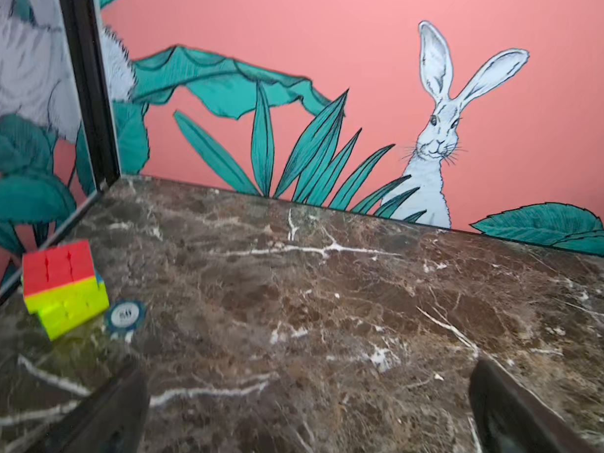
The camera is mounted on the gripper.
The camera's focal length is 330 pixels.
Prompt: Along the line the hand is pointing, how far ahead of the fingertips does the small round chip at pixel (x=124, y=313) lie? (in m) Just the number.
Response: 0.195

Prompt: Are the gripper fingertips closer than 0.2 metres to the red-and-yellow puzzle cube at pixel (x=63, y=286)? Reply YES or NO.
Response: NO

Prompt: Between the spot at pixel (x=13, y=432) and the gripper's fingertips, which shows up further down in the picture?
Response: the spot at pixel (x=13, y=432)

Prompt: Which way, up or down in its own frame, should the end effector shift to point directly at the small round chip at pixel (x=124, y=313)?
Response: down

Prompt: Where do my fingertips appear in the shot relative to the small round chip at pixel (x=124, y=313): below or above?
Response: below

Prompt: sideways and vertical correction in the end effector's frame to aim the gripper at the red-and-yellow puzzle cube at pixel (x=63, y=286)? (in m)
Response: left: 0.220, then down: 0.122

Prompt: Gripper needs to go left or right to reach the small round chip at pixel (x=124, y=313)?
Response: left

